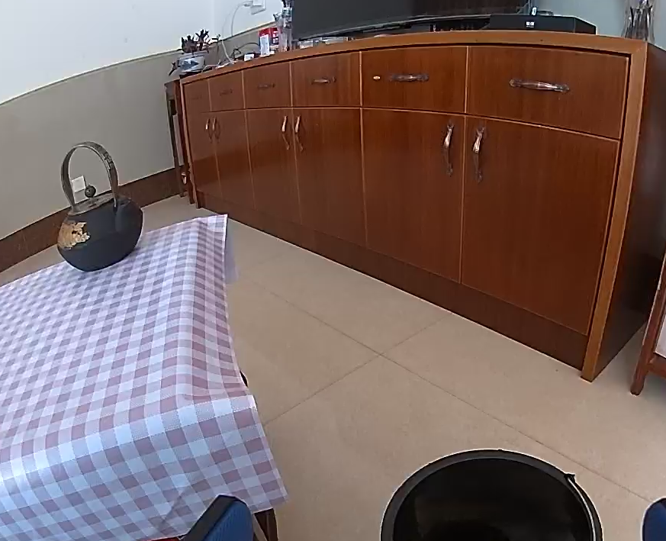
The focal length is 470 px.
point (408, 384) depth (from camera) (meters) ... 1.034
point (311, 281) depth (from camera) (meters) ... 1.579
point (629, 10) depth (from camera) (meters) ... 0.873
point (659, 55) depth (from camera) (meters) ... 0.687
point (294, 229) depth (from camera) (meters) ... 1.849
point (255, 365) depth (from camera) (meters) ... 1.181
